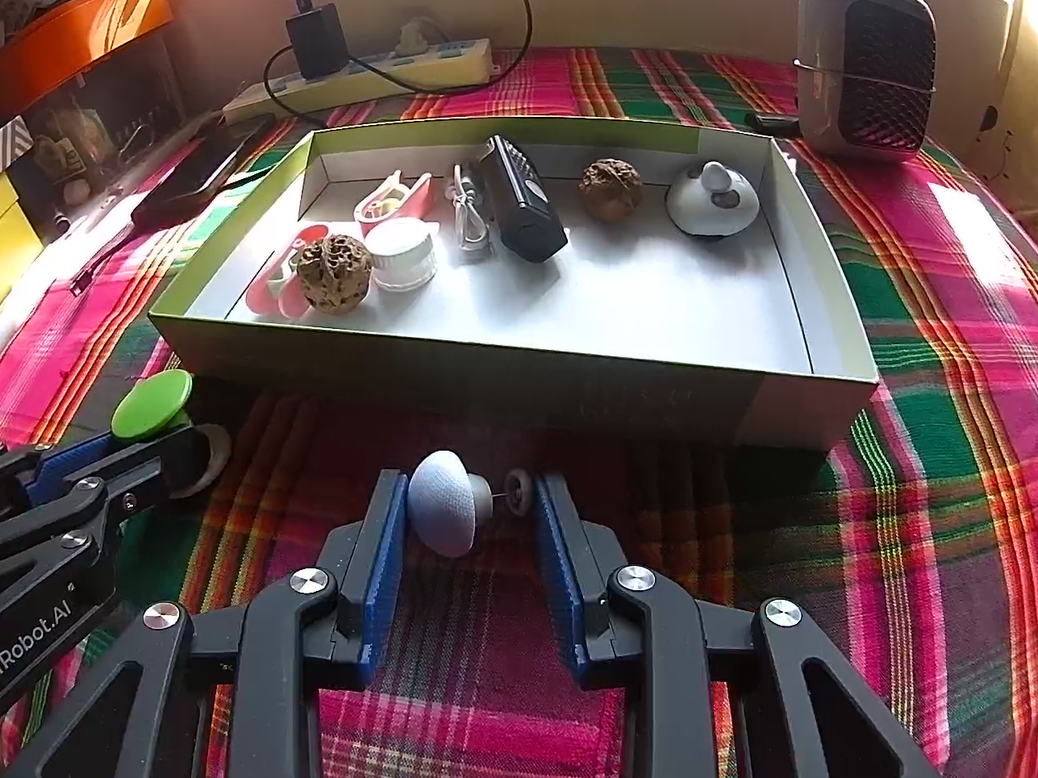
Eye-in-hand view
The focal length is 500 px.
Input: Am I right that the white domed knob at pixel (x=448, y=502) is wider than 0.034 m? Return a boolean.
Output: False
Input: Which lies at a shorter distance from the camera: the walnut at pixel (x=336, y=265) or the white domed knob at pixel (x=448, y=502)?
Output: The white domed knob.
